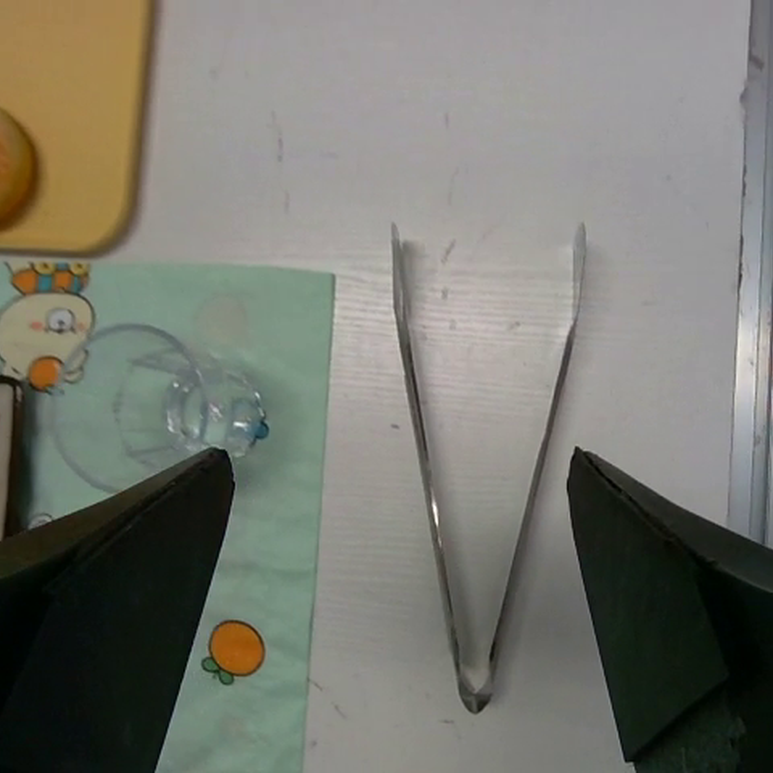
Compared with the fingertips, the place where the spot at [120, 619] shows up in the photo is lower.
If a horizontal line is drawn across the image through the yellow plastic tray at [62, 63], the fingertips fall below it.
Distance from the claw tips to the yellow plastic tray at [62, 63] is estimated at 42.6 cm.
